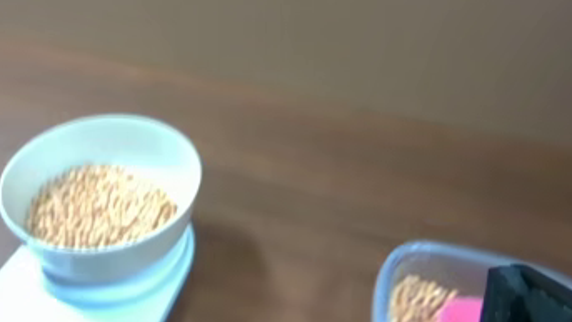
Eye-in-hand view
<question>Which is closer to the gripper's fingertips, the bowl at [127, 140] or the pink scoop?</question>
<answer>the pink scoop</answer>
